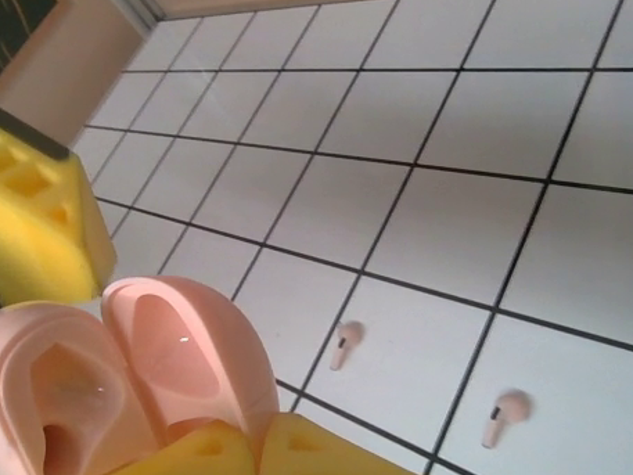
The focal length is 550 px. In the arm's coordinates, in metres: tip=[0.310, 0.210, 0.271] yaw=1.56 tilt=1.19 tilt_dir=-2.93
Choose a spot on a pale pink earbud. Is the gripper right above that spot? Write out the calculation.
Pale pink earbud: pixel (513, 407)
Spot straight below the gripper: (258, 449)
Offset right in the image ≈ 0.026 m
Offset up in the image ≈ 0.090 m
Image right, in the arm's axes = (cos(yaw), sin(yaw)) = (cos(1.56), sin(1.56)) = (0.011, 1.000)
Image up, in the arm's axes = (-sin(yaw), cos(yaw)) = (-1.000, 0.011)
Move = offset right * image right + offset up * image up = 0.026 * (0.011, 1.000) + 0.090 * (-1.000, 0.011) = (-0.090, 0.027) m
Target = tip + move = (0.310, 0.210) + (-0.090, 0.027) = (0.220, 0.237) m
Distance to move = sqrt((-0.090)^2 + 0.027^2) = 0.094 m
Lined up (within 0.02 m)? 0.094 >= 0.02, so no
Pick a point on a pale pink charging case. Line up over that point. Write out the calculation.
Pale pink charging case: pixel (60, 395)
Spot straight below the gripper: (258, 449)
Offset right in the image ≈ -0.022 m
Offset up in the image ≈ 0.005 m
Image right, in the arm's axes = (cos(yaw), sin(yaw)) = (cos(1.56), sin(1.56)) = (0.011, 1.000)
Image up, in the arm's axes = (-sin(yaw), cos(yaw)) = (-1.000, 0.011)
Move = offset right * image right + offset up * image up = -0.022 * (0.011, 1.000) + 0.005 * (-1.000, 0.011) = (-0.005, -0.022) m
Target = tip + move = (0.310, 0.210) + (-0.005, -0.022) = (0.305, 0.188) m
Distance to move = sqrt((-0.005)^2 + (-0.022)^2) = 0.023 m
Lined up before the move (within 0.02 m)? 0.023 >= 0.02, so no
